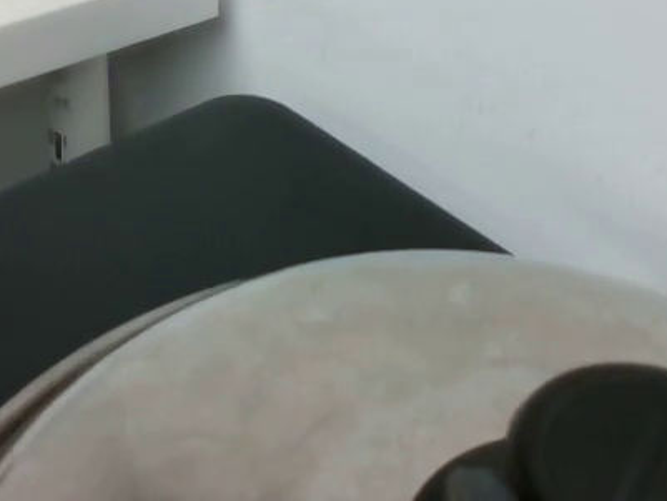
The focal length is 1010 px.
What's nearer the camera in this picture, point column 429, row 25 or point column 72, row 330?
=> point column 72, row 330
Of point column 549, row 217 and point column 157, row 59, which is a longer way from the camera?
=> point column 157, row 59
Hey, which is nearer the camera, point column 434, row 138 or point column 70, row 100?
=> point column 434, row 138
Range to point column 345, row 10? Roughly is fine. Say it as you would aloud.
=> fifty-six centimetres
